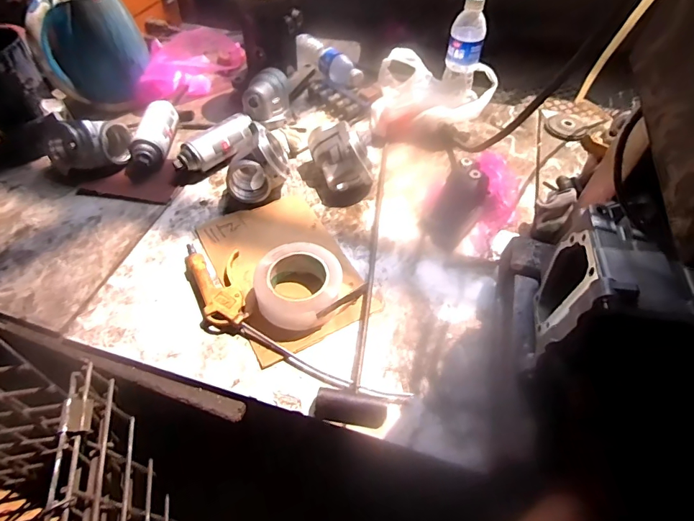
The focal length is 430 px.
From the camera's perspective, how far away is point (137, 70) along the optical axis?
86.8cm

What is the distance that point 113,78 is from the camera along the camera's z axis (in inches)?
34.11

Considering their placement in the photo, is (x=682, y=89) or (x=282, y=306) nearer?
(x=682, y=89)

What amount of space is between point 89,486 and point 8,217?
1.569 ft

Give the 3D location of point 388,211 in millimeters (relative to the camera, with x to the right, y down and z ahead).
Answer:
(72, -85, 740)

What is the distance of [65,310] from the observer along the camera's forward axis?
59.1cm

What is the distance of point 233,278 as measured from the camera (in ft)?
2.021

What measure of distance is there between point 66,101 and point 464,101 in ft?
2.590

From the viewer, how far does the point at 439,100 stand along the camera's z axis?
868 mm

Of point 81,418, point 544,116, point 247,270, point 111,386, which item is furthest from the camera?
point 544,116

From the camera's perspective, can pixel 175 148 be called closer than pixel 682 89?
No

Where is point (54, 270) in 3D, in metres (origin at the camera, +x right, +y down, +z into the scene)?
(-0.435, 0.016, 0.637)

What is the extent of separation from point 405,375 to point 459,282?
170 mm

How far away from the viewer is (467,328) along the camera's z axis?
586 mm

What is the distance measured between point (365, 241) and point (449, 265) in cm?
13.6

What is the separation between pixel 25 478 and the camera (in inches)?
26.06

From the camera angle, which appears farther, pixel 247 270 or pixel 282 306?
pixel 247 270

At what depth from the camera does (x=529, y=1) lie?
2.345 m

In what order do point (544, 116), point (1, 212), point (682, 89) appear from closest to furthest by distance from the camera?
point (682, 89), point (1, 212), point (544, 116)

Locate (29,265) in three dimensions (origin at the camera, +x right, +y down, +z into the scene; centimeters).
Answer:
(-47.8, 0.7, 64.5)

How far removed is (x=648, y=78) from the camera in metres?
0.309

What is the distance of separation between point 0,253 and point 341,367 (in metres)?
0.554

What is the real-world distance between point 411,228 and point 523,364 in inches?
13.01
